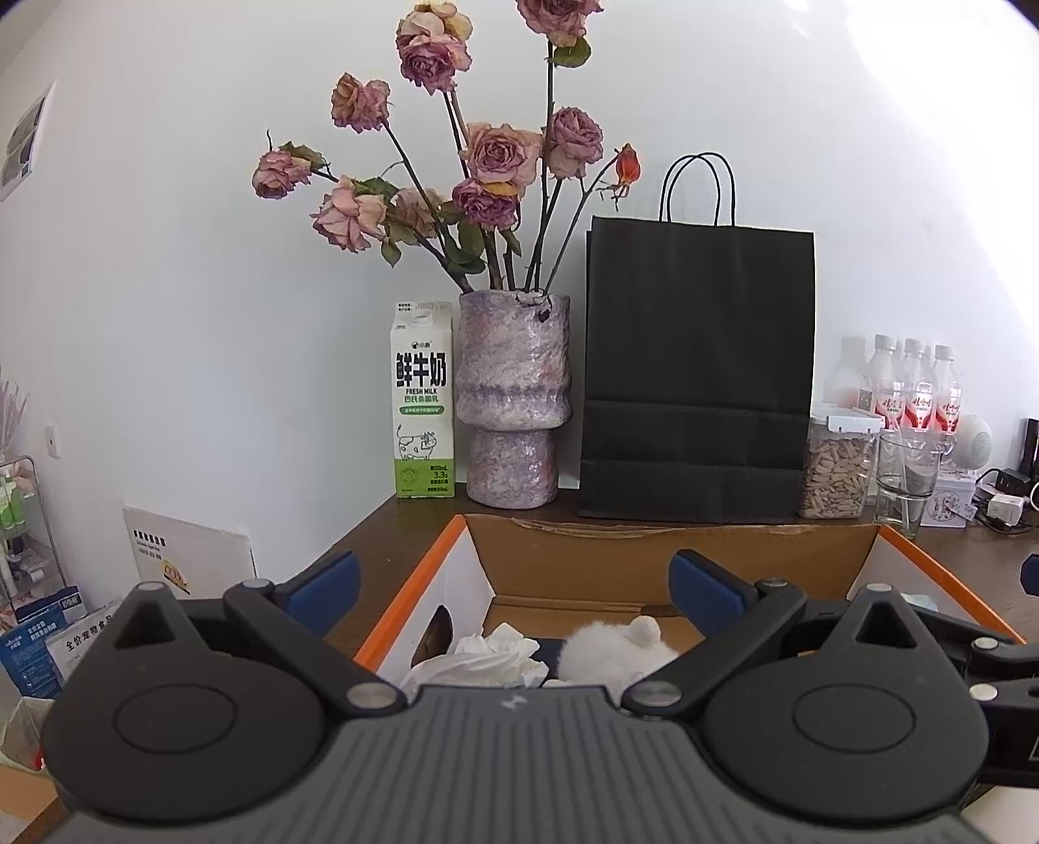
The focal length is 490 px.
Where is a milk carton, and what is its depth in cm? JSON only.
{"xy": [420, 335], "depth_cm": 54.9}
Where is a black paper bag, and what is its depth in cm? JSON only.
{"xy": [701, 317], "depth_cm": 48.1}
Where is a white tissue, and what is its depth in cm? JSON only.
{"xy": [499, 660], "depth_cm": 19.8}
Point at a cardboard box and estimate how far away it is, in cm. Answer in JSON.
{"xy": [543, 578], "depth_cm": 34.4}
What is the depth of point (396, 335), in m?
0.547
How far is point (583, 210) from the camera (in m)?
0.564
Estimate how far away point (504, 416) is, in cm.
51.9
